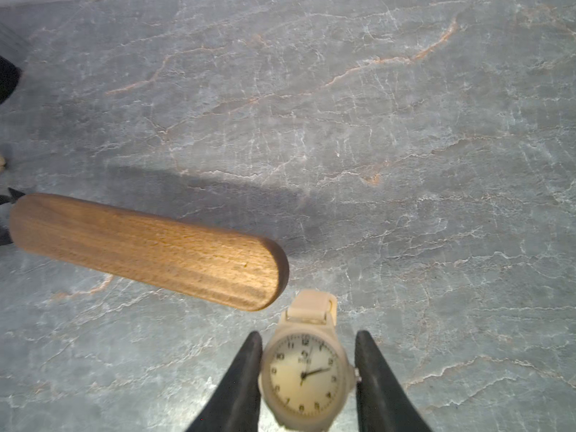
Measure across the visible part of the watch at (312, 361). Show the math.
Physical span ≈ 2.8 cm
Edges: (264, 352), (353, 369)
Span in the image = sqrt((353 - 264)^2 + (369 - 352)^2) = 91 px
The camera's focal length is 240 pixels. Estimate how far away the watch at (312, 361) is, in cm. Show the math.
Depth = focal length * physical span / span in the image = 240 * 2.8 / 91 = 7.4 cm
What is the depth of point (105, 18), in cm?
40.7
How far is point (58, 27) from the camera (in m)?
0.420
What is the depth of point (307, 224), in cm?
25.6
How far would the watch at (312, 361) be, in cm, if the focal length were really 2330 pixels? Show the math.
Depth = focal length * physical span / span in the image = 2330 * 2.8 / 91 = 71.7 cm
